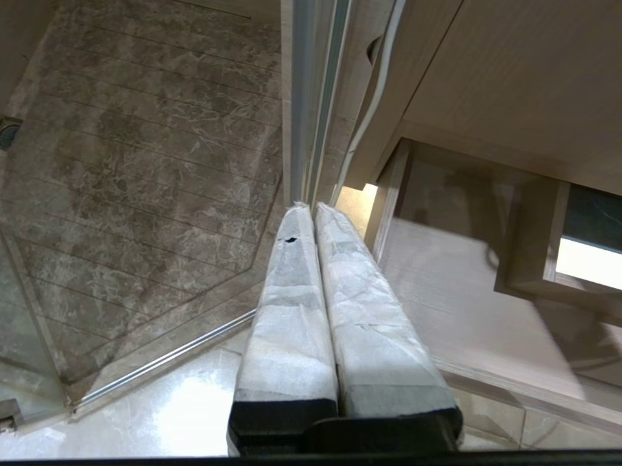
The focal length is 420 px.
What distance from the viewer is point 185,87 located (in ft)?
3.637

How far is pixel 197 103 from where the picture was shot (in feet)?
3.608

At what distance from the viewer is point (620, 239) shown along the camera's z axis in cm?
88.5

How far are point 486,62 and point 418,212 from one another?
402 millimetres

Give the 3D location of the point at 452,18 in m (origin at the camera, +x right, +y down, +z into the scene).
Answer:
(0.131, -0.201, 0.404)

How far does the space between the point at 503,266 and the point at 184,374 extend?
714 millimetres

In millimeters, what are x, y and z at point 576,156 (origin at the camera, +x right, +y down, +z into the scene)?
(348, -101, 582)

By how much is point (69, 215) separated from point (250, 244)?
1.495 feet

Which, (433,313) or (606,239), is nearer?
(433,313)

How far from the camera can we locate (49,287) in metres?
0.940

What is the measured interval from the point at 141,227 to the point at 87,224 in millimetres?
133

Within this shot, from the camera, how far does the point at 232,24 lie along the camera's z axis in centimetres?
117.1

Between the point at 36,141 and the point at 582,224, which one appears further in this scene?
the point at 36,141

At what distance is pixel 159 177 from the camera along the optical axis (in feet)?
3.402

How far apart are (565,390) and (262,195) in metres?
0.744

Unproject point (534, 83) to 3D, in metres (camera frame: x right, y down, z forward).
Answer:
(0.234, -0.158, 0.464)

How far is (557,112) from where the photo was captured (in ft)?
1.654

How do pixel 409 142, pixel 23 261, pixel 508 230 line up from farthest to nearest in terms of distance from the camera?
pixel 23 261 > pixel 508 230 > pixel 409 142

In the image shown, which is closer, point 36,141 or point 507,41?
point 507,41

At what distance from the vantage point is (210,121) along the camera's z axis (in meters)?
1.091

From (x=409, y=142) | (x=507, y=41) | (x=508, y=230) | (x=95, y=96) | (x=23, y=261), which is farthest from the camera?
(x=95, y=96)

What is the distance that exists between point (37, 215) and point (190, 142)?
1.377 ft

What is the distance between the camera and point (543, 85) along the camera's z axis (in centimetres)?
46.2
